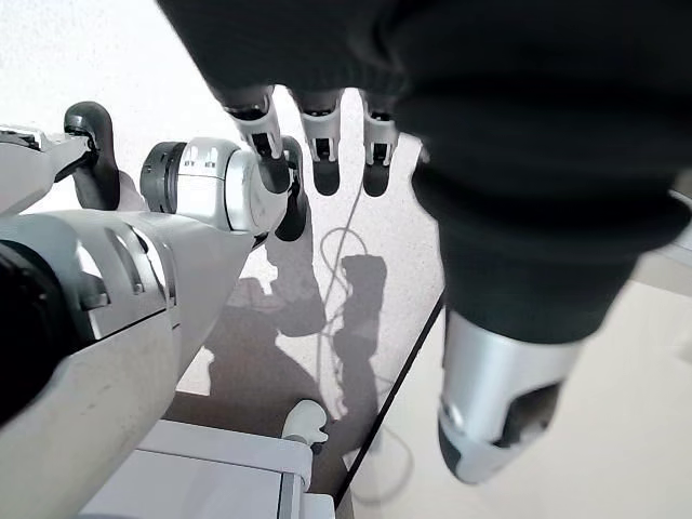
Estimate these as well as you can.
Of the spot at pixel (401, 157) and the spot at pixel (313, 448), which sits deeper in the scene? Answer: The farther one is the spot at pixel (313, 448).
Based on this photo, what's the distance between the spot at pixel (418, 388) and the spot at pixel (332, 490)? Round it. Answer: The distance is about 37 cm.
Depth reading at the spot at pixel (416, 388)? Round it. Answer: That's 81 cm.
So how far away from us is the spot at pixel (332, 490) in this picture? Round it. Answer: Roughly 89 cm.
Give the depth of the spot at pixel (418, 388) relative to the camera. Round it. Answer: Its depth is about 81 cm.
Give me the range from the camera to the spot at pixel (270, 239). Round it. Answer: 70 cm or so.
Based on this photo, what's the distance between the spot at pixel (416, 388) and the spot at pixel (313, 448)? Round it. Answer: They're about 29 cm apart.
